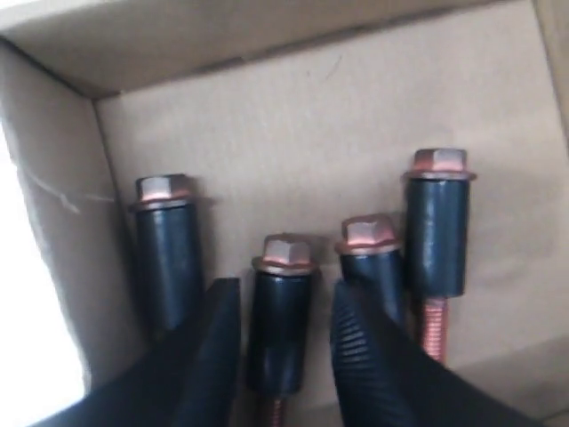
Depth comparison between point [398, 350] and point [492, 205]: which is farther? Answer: Point [492, 205].
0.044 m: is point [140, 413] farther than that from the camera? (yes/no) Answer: Yes.
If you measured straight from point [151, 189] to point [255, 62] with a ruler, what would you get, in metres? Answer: Roughly 0.051 m.
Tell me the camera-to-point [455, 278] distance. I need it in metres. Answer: Roughly 0.122 m.
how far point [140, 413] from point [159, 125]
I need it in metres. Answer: Roughly 0.091 m.
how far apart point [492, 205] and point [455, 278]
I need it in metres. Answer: Roughly 0.035 m.
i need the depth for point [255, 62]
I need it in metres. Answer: Roughly 0.137 m.
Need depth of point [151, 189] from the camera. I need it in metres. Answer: Roughly 0.120 m.
